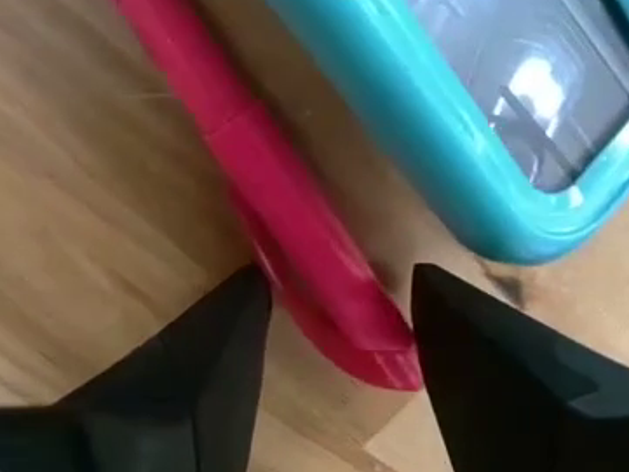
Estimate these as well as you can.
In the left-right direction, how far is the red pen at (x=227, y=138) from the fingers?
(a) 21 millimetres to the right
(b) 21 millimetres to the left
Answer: (b) 21 millimetres to the left
